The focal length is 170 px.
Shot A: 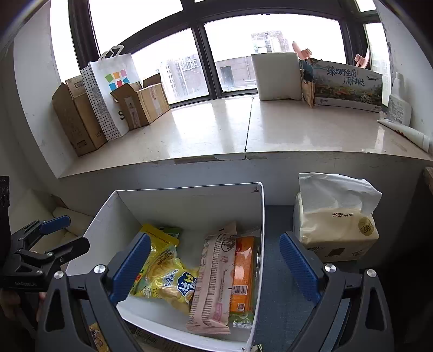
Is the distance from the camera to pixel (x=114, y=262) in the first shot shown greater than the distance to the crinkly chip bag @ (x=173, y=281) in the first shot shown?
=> Nope.
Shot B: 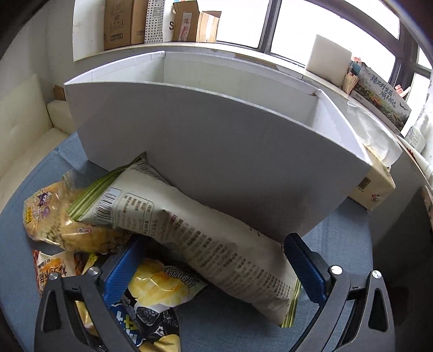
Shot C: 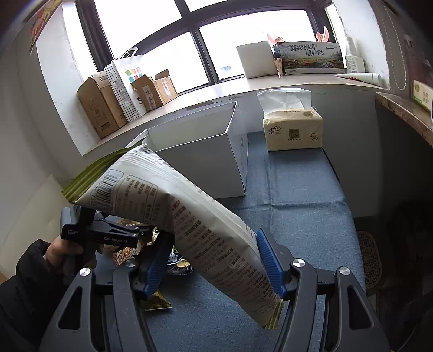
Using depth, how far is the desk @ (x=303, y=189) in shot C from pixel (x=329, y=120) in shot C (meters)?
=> 0.30 m.
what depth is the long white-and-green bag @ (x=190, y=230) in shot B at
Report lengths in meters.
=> 0.08 m.
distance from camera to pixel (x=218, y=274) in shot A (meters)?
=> 0.21 m.
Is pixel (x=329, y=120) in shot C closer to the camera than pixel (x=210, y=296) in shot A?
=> Nope.
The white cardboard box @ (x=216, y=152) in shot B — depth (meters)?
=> 0.10 m.
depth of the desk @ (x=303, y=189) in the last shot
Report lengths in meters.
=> 0.25 m.
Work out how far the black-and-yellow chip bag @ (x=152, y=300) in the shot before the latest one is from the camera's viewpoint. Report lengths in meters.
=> 0.08 m.
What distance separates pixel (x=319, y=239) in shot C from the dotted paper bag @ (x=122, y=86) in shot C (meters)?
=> 1.03 m.
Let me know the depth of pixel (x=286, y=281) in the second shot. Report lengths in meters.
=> 0.10 m.
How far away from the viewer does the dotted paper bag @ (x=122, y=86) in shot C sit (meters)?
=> 0.69 m.
